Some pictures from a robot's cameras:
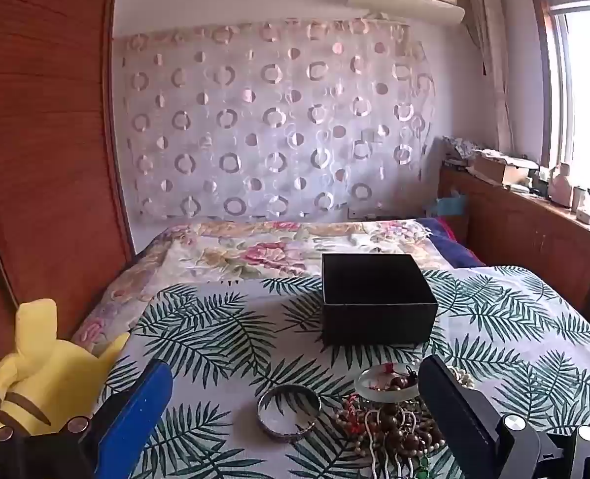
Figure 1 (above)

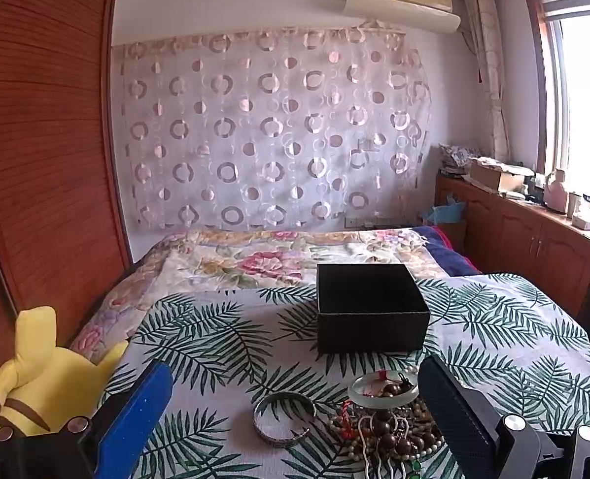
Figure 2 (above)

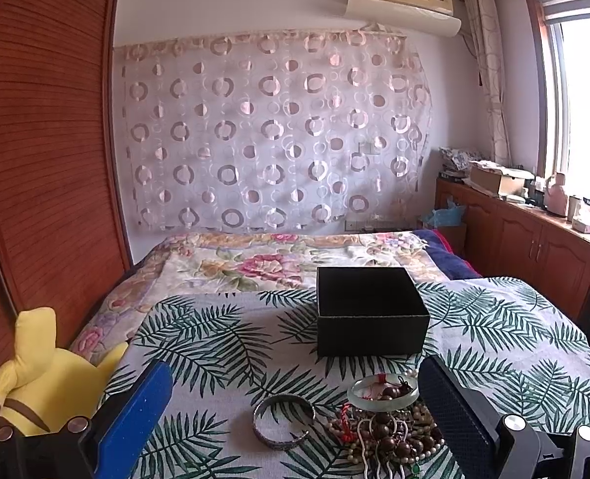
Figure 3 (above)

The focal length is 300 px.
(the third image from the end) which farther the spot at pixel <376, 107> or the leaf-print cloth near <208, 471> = spot at pixel <376, 107>
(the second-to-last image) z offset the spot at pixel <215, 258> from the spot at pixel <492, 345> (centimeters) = 99.8
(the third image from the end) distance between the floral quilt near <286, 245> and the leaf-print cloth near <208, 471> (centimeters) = 118.8
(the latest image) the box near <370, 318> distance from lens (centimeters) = 31.2
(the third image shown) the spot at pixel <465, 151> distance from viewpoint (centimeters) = 209.5
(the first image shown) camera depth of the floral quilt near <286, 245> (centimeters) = 136.0
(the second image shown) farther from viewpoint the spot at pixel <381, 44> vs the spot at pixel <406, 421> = spot at pixel <381, 44>
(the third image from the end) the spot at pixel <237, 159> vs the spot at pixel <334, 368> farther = spot at pixel <237, 159>
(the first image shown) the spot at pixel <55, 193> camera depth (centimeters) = 75.1
